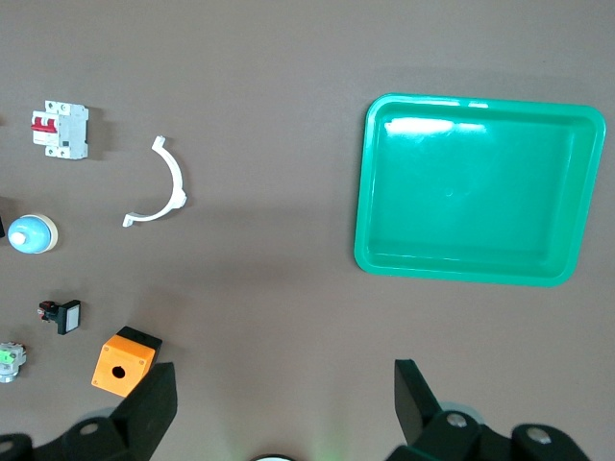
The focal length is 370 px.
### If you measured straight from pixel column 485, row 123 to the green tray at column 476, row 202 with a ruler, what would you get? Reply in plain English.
I get 11.5cm.

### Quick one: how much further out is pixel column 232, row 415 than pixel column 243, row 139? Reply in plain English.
The gap is 10.3cm.

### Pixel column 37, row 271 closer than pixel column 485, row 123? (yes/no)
No.

